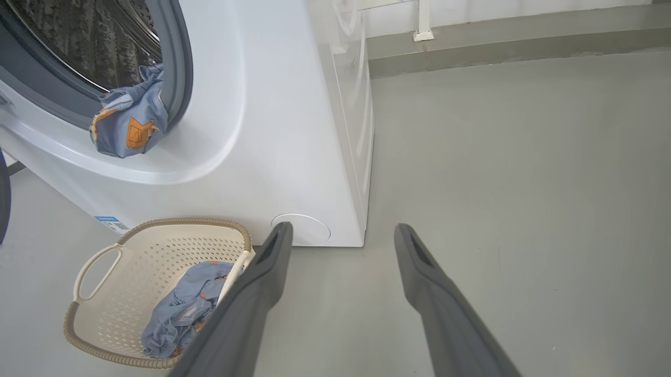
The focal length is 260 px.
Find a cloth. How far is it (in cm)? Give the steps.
Pixel: (129, 126)
Endpoints: (95, 115), (164, 108)
Size in pixels = √((164 - 95)² + (115 - 108)²) = 69 px
Real size ≈ 7.2 cm
Depth = focal length · real size / size in pixels = 260 · 7.2 / 69 = 27.1 cm
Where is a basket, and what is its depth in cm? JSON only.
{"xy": [166, 245], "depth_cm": 49.0}
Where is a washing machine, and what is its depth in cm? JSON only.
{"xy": [257, 163], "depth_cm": 32.2}
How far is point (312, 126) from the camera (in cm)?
26.8
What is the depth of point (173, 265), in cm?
51.3
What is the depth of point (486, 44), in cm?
73.1
